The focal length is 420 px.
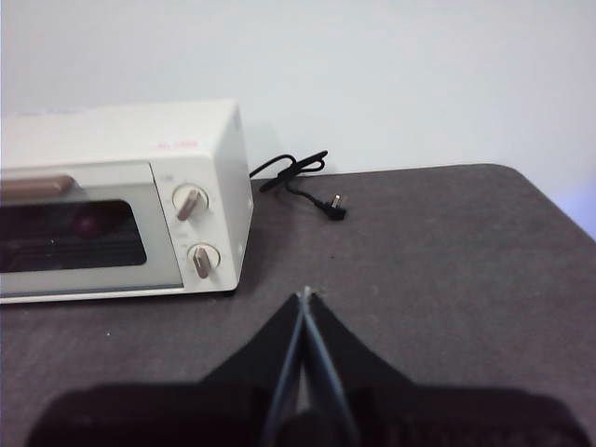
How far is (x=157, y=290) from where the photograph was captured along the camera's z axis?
0.505 m

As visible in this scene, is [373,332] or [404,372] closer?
[404,372]

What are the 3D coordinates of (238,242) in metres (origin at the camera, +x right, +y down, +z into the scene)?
(-0.084, 0.026, 0.528)

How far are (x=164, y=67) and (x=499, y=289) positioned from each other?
621mm

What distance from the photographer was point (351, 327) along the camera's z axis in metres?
0.481

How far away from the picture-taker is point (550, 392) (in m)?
0.394

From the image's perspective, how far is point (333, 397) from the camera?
8.4cm

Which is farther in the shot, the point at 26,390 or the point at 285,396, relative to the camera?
the point at 26,390

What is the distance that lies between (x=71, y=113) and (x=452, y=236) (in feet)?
1.836

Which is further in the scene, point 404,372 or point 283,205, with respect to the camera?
point 283,205

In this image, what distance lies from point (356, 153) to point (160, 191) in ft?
1.519

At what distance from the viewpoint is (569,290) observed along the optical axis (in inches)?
20.16

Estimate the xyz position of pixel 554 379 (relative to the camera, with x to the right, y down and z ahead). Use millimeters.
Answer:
(240, 152, 406)

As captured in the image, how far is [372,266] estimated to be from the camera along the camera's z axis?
1.883 feet

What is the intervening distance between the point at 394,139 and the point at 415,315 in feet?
1.343

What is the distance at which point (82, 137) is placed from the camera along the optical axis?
0.472 meters

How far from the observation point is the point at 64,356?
0.466 m
